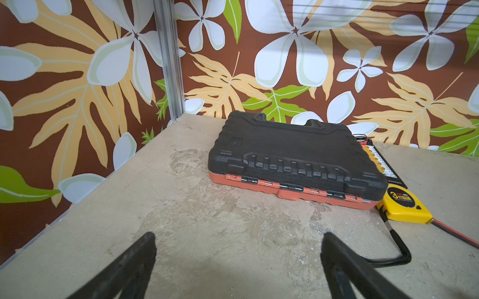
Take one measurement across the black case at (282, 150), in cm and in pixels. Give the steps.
True size: about 25.6 cm
Edge pixels: (216, 139), (377, 168)
Size in pixels = sqrt((377 - 216)^2 + (168 - 139)^2) = 164 px
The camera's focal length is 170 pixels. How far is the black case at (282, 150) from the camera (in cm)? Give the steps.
Distance from the camera = focal length * true size / size in pixels = 170 * 25.6 / 164 = 26.5 cm
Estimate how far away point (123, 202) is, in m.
0.25
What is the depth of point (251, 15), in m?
0.40
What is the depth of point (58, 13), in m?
0.23
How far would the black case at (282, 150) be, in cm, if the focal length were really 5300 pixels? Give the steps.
Distance from the camera = focal length * true size / size in pixels = 5300 * 25.6 / 164 = 827.3 cm
